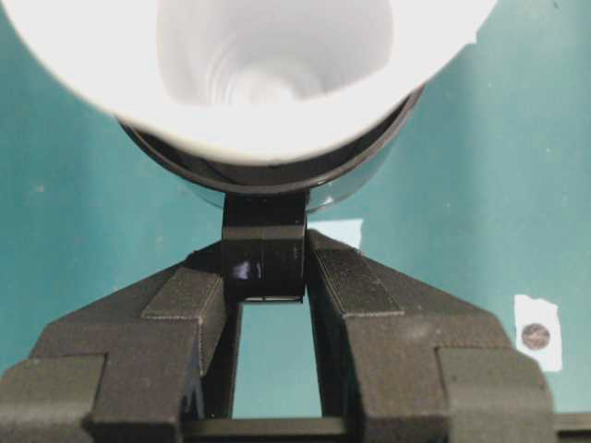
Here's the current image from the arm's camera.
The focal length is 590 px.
**So which is further, the spot at <585, 204> or the spot at <226, 235>?**
The spot at <585, 204>.

**how far the spot at <576, 356> from the spot at <476, 185>
I need it in cm.**
About 8.1 cm.

**Guess how far the spot at <476, 185> is from the lens. I need it in cm.**
About 24.3 cm.

**How far back from the lens is the spot at <576, 356> (cm)?**
About 23.9 cm.

**I need the actual distance from the spot at <445, 222> to the spot at <585, 204>, not the on-screen one. I need it in cm.**
About 5.7 cm.

**From the viewpoint of this shot, is the spot at <419, 271> under 15 cm away?**
No.

**At what distance from the camera does the spot at <445, 222> appear (cm)?**
About 24.4 cm.

**How far are the spot at <419, 271> and the spot at <226, 235> from each other (cm)?**
About 13.9 cm.

